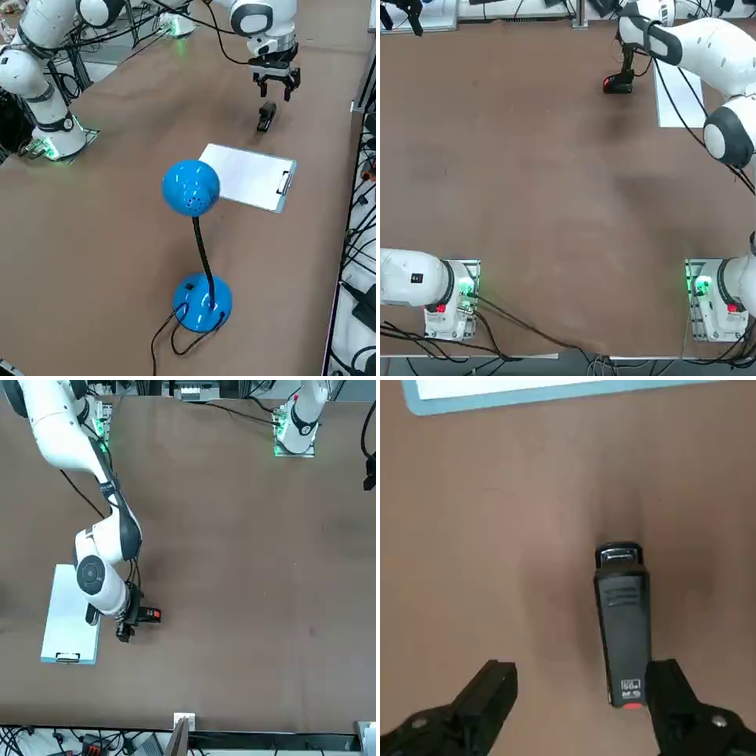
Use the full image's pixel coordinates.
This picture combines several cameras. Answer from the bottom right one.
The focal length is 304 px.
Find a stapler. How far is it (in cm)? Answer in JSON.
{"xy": [623, 619], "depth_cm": 19.0}
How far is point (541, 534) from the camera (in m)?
0.251
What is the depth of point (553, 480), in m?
0.242
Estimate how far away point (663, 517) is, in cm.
24.6
